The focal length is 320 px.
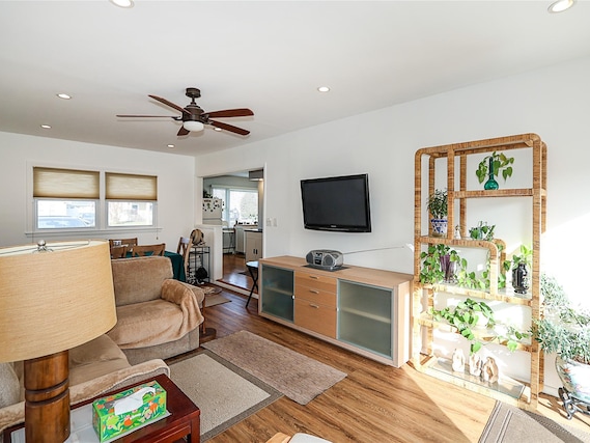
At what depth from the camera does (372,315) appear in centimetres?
309

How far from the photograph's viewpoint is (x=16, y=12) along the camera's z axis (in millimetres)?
1902

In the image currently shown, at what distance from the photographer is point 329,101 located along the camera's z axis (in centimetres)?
325

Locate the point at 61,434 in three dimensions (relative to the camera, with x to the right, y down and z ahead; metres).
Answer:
(-0.80, 0.73, 1.14)

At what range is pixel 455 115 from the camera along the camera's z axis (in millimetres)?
2914

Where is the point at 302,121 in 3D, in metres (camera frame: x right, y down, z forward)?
(0.10, -1.24, 3.99)

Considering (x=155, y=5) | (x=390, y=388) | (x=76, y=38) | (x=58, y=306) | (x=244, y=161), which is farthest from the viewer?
(x=244, y=161)

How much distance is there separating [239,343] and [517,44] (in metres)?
3.55

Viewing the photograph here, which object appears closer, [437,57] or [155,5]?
[155,5]

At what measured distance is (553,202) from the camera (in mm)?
2394

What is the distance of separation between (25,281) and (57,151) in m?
5.37

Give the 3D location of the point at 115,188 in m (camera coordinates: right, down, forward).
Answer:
(-3.13, -0.58, 5.77)

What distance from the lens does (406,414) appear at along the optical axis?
2.24m

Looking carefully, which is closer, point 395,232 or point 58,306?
point 58,306

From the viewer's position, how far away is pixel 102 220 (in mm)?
5627

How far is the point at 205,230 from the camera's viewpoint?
253 inches

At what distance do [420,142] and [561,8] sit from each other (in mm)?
1506

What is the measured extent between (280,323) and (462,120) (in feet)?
9.88

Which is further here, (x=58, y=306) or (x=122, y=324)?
(x=122, y=324)

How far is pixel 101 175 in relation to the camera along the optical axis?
18.4 ft

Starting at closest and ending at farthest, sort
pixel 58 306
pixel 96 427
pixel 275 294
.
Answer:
1. pixel 58 306
2. pixel 96 427
3. pixel 275 294

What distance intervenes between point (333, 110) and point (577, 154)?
2205 mm

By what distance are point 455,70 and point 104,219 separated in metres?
5.66
